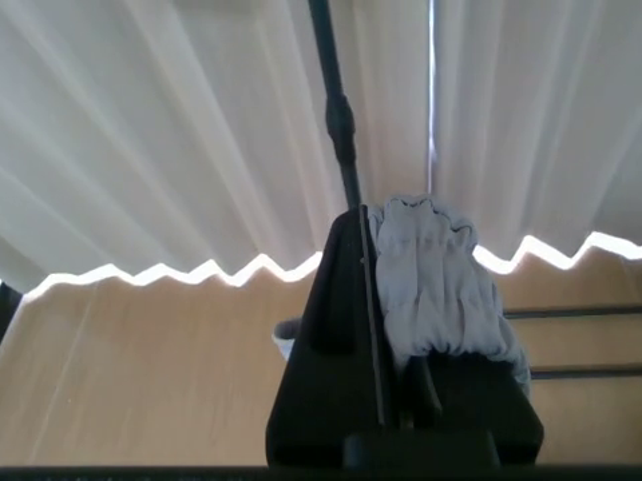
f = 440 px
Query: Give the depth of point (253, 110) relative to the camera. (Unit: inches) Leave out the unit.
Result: 34
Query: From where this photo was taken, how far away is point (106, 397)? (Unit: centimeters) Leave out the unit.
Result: 128
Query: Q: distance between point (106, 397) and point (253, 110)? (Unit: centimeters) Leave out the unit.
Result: 96
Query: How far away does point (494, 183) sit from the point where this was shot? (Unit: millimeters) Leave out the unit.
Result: 988
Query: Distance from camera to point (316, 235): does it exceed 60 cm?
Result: Yes.
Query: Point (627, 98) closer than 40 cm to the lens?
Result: No.
